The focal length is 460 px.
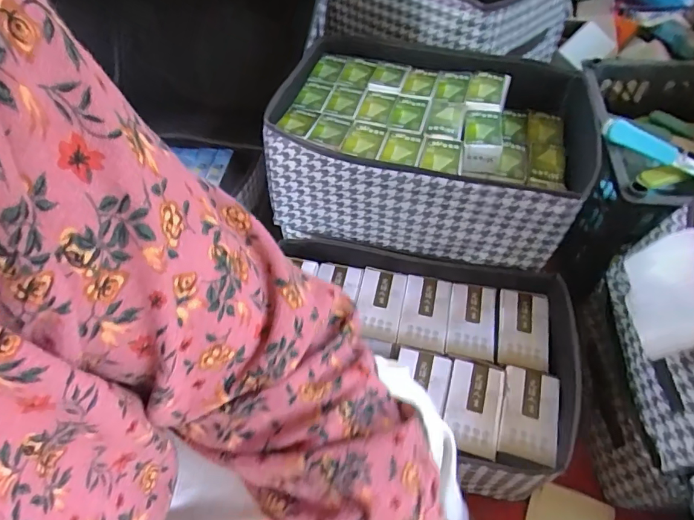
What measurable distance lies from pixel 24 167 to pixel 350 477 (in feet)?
0.555

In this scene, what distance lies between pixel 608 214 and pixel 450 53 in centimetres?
35.7

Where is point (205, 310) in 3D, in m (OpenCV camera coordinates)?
(-0.056, 0.020, 0.183)

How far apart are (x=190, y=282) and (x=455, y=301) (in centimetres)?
56.7

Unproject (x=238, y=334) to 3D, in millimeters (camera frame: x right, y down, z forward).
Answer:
(-47, 32, 201)

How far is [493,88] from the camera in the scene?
710 mm

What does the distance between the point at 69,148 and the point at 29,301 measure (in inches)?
1.71

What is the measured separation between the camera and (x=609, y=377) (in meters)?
0.659

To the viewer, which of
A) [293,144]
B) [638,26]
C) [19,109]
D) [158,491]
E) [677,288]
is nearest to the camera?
[19,109]

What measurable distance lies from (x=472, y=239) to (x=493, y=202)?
0.079 metres

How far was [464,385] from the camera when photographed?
24.24 inches

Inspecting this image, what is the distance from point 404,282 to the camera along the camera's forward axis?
28.19 inches

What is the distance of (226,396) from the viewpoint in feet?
0.674

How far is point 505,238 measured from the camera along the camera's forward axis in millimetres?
623

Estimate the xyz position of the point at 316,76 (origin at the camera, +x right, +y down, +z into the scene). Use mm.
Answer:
(-51, -302, 762)

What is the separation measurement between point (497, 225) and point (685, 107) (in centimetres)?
58.6

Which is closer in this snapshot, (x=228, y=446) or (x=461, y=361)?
(x=228, y=446)

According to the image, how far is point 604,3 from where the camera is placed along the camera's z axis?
1.068 meters

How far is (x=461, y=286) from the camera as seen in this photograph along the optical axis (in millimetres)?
707

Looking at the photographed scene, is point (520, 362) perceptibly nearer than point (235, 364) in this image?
No

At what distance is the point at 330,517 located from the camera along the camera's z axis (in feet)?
0.692

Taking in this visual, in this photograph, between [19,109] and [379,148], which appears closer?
[19,109]

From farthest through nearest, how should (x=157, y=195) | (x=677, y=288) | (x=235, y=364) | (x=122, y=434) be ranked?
1. (x=677, y=288)
2. (x=235, y=364)
3. (x=122, y=434)
4. (x=157, y=195)
